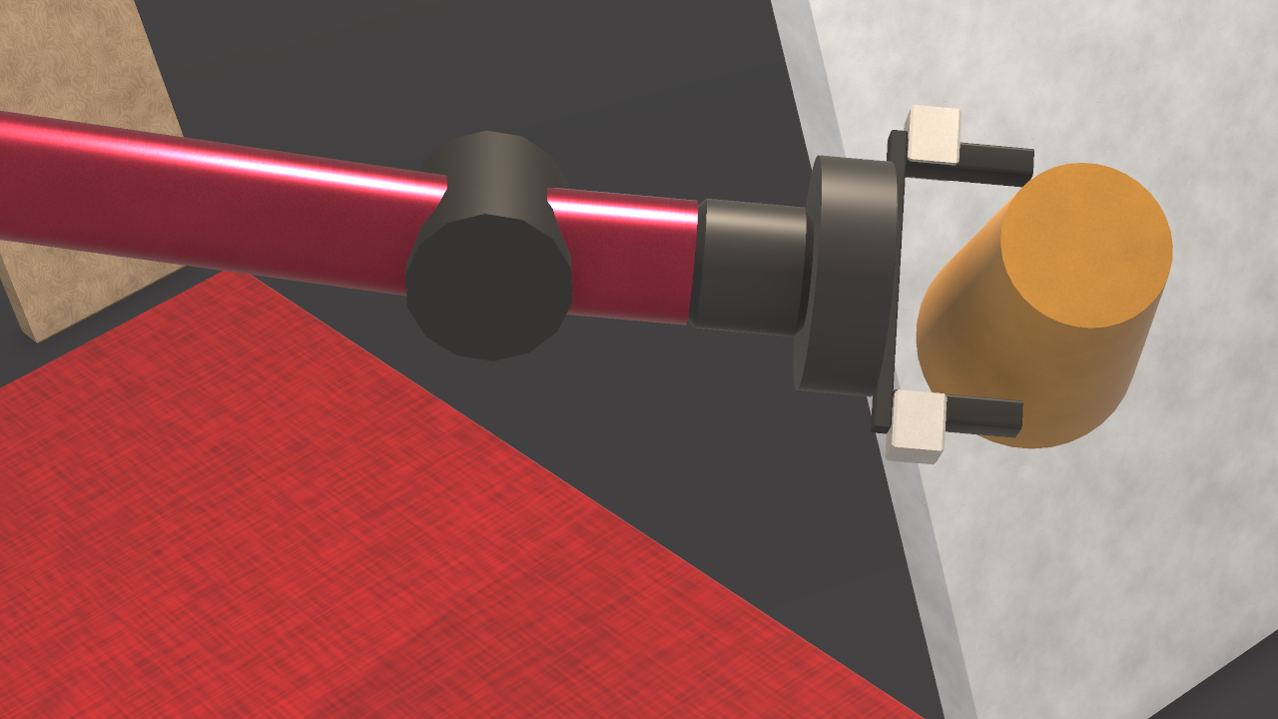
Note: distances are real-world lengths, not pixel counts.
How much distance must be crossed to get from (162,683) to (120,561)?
0.435 ft

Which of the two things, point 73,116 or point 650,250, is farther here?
point 73,116

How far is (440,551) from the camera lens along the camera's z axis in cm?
161.7

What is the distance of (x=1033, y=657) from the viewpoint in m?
2.620

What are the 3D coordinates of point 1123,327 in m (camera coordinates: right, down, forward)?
(0.159, -0.011, 0.978)

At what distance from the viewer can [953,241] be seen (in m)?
2.408

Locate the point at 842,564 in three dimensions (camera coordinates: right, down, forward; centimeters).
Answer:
(20.8, 21.0, 305.6)

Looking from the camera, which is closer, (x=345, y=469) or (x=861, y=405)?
(x=345, y=469)

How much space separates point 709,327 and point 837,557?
81.19 inches

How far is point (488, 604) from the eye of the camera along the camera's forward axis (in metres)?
1.564

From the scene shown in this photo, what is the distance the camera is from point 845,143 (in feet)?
7.586

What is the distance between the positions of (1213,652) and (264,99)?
206.1 cm

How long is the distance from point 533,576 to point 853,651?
4.561 ft

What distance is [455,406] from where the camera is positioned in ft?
11.507

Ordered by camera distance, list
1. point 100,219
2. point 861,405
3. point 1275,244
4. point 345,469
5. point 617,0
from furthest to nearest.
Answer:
point 617,0
point 861,405
point 1275,244
point 345,469
point 100,219

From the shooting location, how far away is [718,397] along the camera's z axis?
3384 millimetres

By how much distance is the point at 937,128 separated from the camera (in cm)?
103.8

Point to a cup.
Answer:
[1050, 303]
